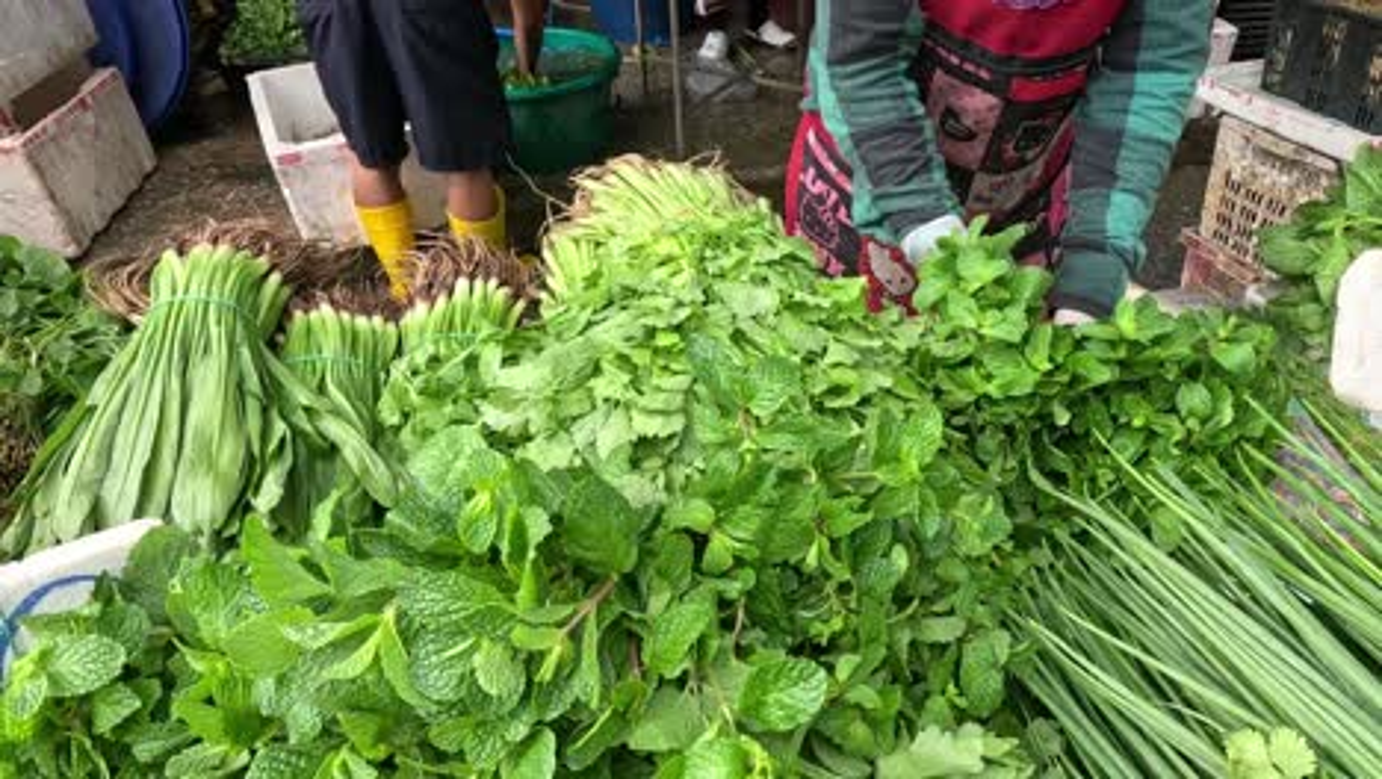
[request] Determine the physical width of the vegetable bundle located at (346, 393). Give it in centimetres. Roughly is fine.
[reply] approx. 13 centimetres
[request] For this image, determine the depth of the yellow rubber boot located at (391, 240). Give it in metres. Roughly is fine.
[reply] approx. 2.86 metres
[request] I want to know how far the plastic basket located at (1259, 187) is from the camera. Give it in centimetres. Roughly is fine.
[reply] approx. 241 centimetres
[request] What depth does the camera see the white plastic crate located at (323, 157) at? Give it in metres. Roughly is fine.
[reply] approx. 3.15 metres
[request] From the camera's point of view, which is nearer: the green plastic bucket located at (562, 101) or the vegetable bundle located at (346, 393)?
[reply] the vegetable bundle
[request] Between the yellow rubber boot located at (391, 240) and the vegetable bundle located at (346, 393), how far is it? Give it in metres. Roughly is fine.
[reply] approx. 1.05 metres
